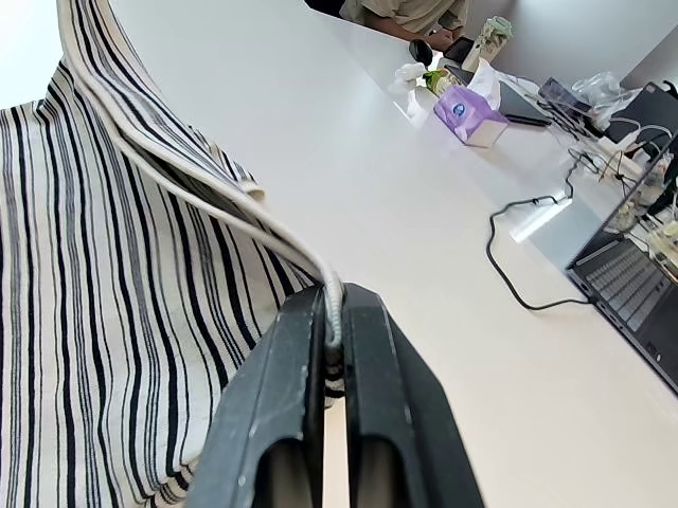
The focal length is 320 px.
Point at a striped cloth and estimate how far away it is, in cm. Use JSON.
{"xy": [97, 291], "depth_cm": 20.8}
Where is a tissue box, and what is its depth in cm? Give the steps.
Location: (462, 110)
Edge pixels: (444, 93), (495, 140)
Size in pixels = √((495 − 444)² + (140 − 93)²) = 69 px
True size ≈ 14.8 cm
Distance from the camera = focal length × true size / size in pixels = 320 × 14.8 / 69 = 68.6 cm
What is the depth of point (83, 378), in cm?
18.1
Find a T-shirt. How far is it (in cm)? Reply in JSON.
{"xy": [415, 15], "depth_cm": 120.9}
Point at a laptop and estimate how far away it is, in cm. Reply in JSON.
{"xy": [625, 267], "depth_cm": 59.8}
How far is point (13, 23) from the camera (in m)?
0.341
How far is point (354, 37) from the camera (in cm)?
76.5
